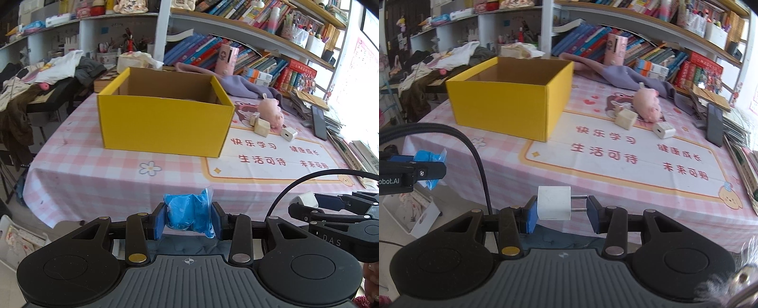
<question>Next: the pink plush at (648, 105) or the point at (426, 200), which is closer to the camera?</question>
<answer>The pink plush at (648, 105)</answer>
<question>Next: the point at (456, 44) or the point at (551, 92), which is closer to the camera?</question>
<answer>The point at (551, 92)</answer>
<question>Next: the white plug charger at (553, 202) or the cream cube at (626, 118), which is closer to the camera?</question>
<answer>The white plug charger</answer>
<question>Next: the point at (608, 182) or the point at (624, 136), which is closer to the camera?</question>
<answer>The point at (608, 182)</answer>
<question>Next: the point at (667, 204) or the point at (568, 143), which is closer to the camera?</question>
<answer>The point at (667, 204)</answer>
